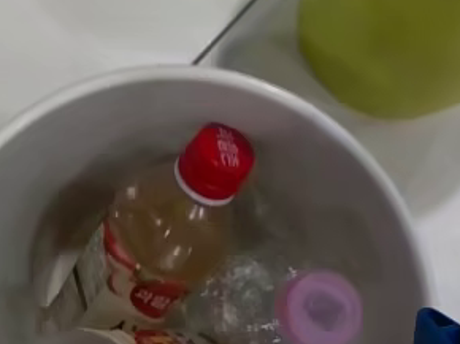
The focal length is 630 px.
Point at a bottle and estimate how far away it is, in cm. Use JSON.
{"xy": [165, 233], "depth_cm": 30.7}
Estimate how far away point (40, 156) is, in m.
0.28
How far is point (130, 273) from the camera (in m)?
0.31
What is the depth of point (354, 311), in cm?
25.0
